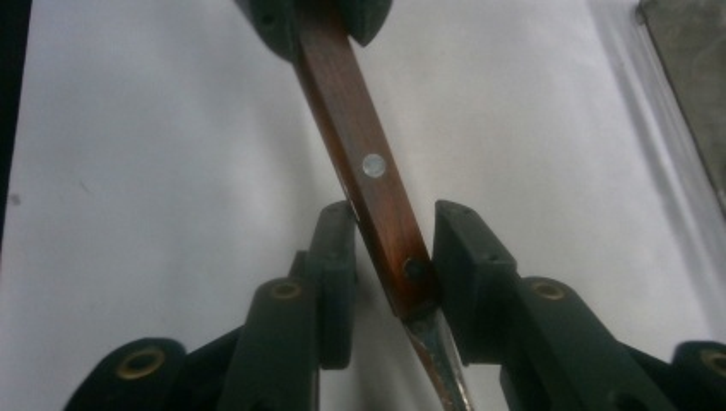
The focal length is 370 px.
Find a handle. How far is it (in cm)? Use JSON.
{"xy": [360, 146], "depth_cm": 7.8}
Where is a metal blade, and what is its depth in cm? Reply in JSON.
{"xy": [439, 363], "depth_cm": 8.0}
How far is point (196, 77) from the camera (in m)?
0.126
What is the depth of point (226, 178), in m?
0.117
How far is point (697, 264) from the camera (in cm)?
14.2
